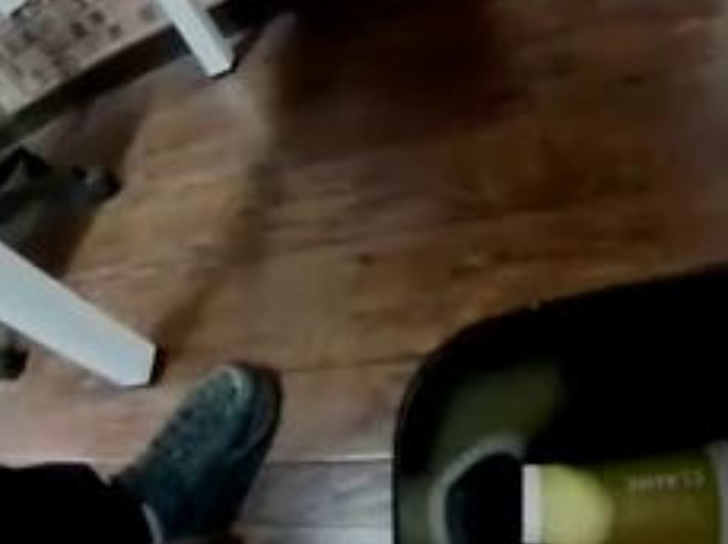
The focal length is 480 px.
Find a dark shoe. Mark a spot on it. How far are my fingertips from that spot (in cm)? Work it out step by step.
Where the fingertips would meet: pixel (320, 534), depth ~ 10.7 cm
Dark shoe: pixel (195, 446), depth ~ 44.4 cm
Ahead = object depth - fingertip depth = 44.4 - 10.7 = 33.7 cm
Right of the fingertips ~ -14.3 cm
Down from the fingertips ~ 8.1 cm
Total distance = sqrt(ahead**2 + right**2 + down**2) = sqrt(33.7**2 + (-14.3)**2 + 8.1**2) = 37.5 cm
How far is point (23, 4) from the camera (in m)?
0.950
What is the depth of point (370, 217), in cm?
60.5
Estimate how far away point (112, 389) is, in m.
0.622
